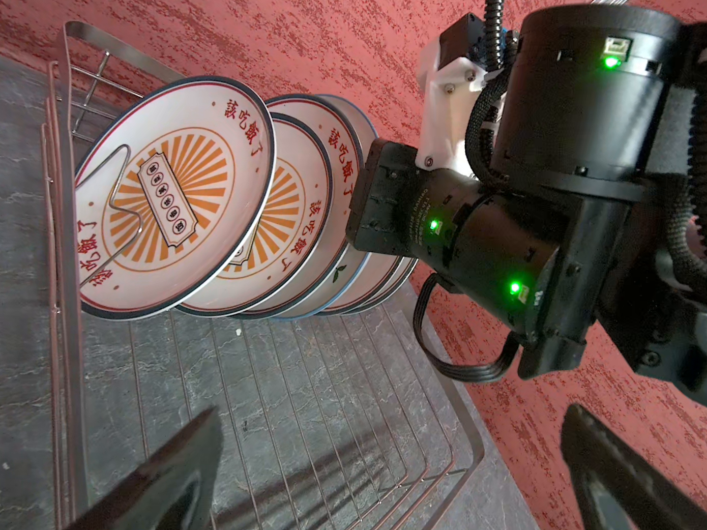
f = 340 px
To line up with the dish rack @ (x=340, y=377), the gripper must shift left.
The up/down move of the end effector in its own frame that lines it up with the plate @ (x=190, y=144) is 0.9 inches up.
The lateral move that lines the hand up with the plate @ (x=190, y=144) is 6.1 inches to the left.
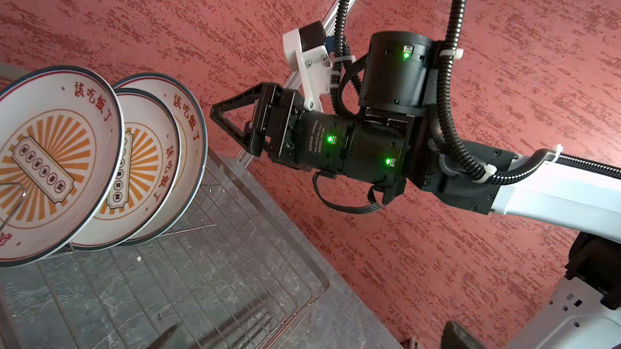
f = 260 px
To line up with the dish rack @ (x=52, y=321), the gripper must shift left.
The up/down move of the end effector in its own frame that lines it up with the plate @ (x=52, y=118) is 1.3 inches up.
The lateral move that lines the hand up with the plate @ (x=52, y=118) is 10.1 inches to the left.
